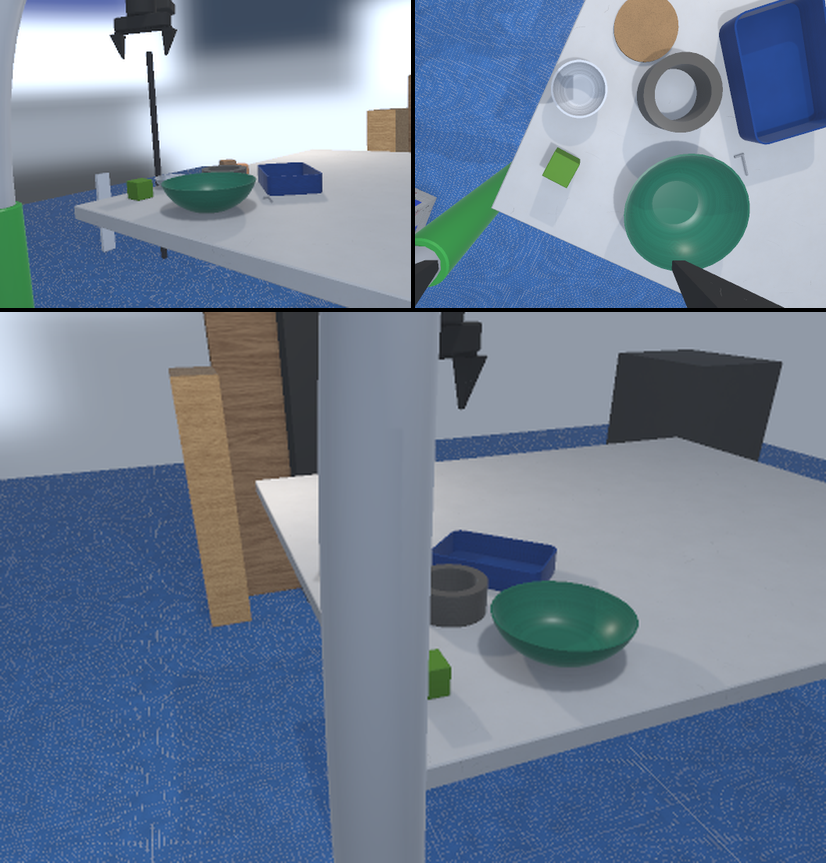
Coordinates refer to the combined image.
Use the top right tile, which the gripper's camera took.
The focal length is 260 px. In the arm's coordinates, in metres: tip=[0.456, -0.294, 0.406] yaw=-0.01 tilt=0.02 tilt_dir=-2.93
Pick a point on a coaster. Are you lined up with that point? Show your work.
Coaster: pixel (645, 27)
Where the gripper would land: (577, 149)
Offset right in the picture: about 0.097 m
Offset up in the picture: about 0.178 m
Picture right, in the arm's axes = (cos(yaw), sin(yaw)) = (cos(-0.01), sin(-0.01)) = (1.000, -0.010)
Picture up, in the arm's axes = (-sin(yaw), cos(yaw)) = (0.010, 1.000)
Move = offset right * picture right + offset up * picture up = 0.097 * (1.000, -0.010) + 0.178 * (0.010, 1.000) = (0.099, 0.177) m
Goal = tip + move = (0.456, -0.294) + (0.099, 0.177) = (0.555, -0.117) m
Distance to move = sqrt(0.099^2 + 0.177^2) = 0.203 m
Lined up (within 0.02 m)? 0.203 >= 0.02, so no
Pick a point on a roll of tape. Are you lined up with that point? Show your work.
Roll of tape: pixel (704, 90)
Where the gripper would land: (577, 149)
Offset right in the picture: about 0.179 m
Offset up in the picture: about 0.090 m
Picture right, in the arm's axes = (cos(yaw), sin(yaw)) = (cos(-0.01), sin(-0.01)) = (1.000, -0.010)
Picture up, in the arm's axes = (-sin(yaw), cos(yaw)) = (0.010, 1.000)
Move = offset right * picture right + offset up * picture up = 0.179 * (1.000, -0.010) + 0.090 * (0.010, 1.000) = (0.180, 0.088) m
Goal = tip + move = (0.456, -0.294) + (0.180, 0.088) = (0.636, -0.206) m
Distance to move = sqrt(0.180^2 + 0.088^2) = 0.200 m
Lined up (within 0.02 m)? 0.200 >= 0.02, so no
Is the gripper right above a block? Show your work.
Block: pixel (561, 167)
Where the gripper would land: (577, 149)
Offset right in the picture: about -0.022 m
Offset up in the picture: about -0.021 m
Picture right, in the arm's axes = (cos(yaw), sin(yaw)) = (cos(-0.01), sin(-0.01)) = (1.000, -0.010)
Picture up, in the arm's axes = (-sin(yaw), cos(yaw)) = (0.010, 1.000)
Move = offset right * picture right + offset up * picture up = -0.022 * (1.000, -0.010) + (-0.021) * (0.010, 1.000) = (-0.022, -0.021) m
Goal = tip + move = (0.456, -0.294) + (-0.022, -0.021) = (0.434, -0.315) m
Distance to move = sqrt((-0.022)^2 + (-0.021)^2) = 0.030 m
Lined up (within 0.02 m)? 0.030 >= 0.02, so no
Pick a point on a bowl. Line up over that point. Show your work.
Bowl: pixel (579, 89)
Where the gripper would land: (577, 149)
Offset right in the picture: about 0.002 m
Offset up in the picture: about 0.091 m
Picture right, in the arm's axes = (cos(yaw), sin(yaw)) = (cos(-0.01), sin(-0.01)) = (1.000, -0.010)
Picture up, in the arm's axes = (-sin(yaw), cos(yaw)) = (0.010, 1.000)
Move = offset right * picture right + offset up * picture up = 0.002 * (1.000, -0.010) + 0.091 * (0.010, 1.000) = (0.003, 0.091) m
Goal = tip + move = (0.456, -0.294) + (0.003, 0.091) = (0.459, -0.203) m
Distance to move = sqrt(0.003^2 + 0.091^2) = 0.091 m
Already lined up (within 0.02 m)? 0.091 >= 0.02, so no
